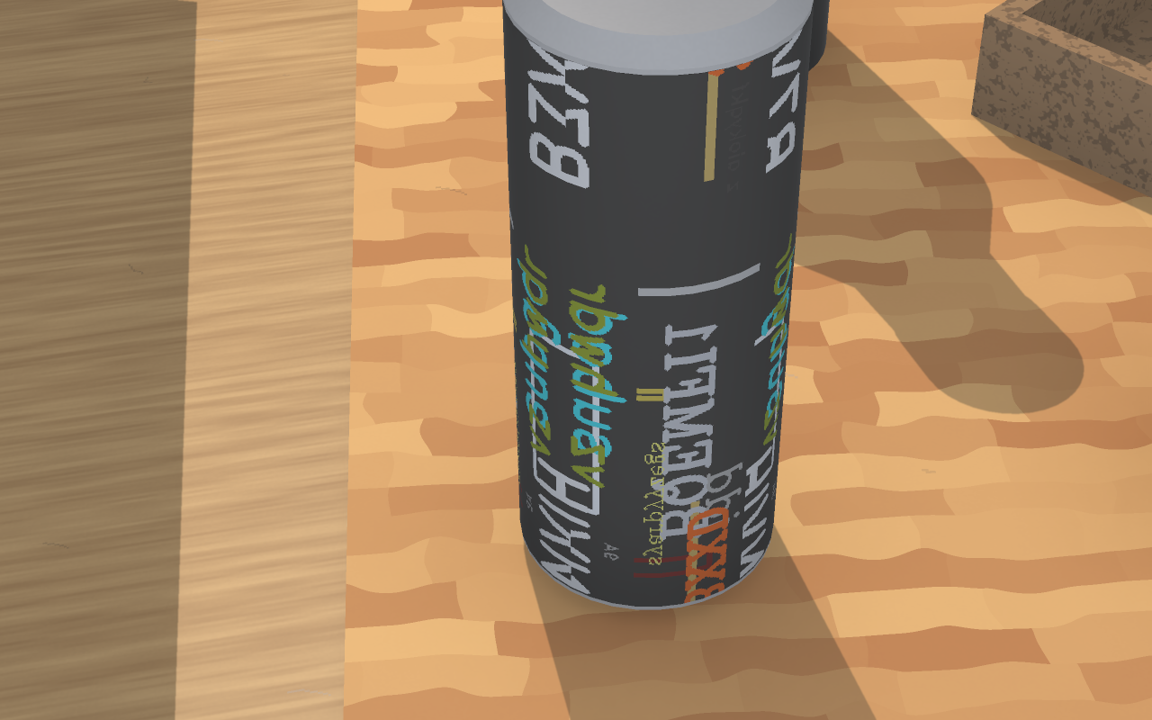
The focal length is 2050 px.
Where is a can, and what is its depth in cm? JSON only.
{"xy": [652, 284], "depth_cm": 35.7}
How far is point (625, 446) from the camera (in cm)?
38.2
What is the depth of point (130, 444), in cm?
45.5
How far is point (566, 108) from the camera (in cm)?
33.9
